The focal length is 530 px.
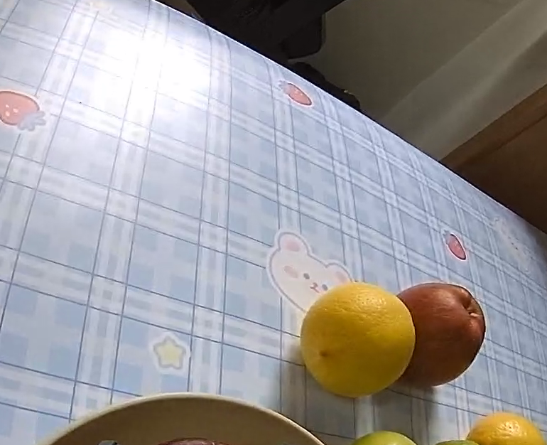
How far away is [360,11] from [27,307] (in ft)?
3.880

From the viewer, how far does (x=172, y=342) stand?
0.226m

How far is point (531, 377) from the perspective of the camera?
41.8 centimetres

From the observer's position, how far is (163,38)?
0.344m

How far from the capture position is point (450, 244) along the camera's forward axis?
0.428 m

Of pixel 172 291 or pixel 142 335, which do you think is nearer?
pixel 142 335

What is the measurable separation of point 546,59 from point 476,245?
17.92 inches

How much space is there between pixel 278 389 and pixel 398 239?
0.571 ft

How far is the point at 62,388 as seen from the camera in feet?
0.606

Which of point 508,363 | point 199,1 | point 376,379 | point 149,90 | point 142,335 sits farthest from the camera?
point 199,1

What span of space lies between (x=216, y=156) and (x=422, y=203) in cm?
20.3

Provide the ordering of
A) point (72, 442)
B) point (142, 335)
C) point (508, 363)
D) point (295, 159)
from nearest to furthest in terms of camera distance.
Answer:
point (72, 442) < point (142, 335) < point (295, 159) < point (508, 363)

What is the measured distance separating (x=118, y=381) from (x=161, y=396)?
0.104 ft

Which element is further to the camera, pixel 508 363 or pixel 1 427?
pixel 508 363

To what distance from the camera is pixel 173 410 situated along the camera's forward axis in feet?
0.592

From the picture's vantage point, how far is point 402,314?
24.6 cm

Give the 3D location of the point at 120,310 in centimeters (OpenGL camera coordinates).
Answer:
(-6.6, -3.7, -21.9)

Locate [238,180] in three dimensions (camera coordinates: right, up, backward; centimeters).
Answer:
(-2.0, 2.4, -30.8)

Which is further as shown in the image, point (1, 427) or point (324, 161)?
point (324, 161)

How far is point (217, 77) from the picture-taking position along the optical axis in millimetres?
353

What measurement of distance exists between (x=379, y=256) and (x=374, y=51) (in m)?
1.020

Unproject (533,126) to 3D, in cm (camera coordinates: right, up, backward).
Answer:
(33.3, 13.6, -61.6)

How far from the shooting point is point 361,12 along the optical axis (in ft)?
3.931
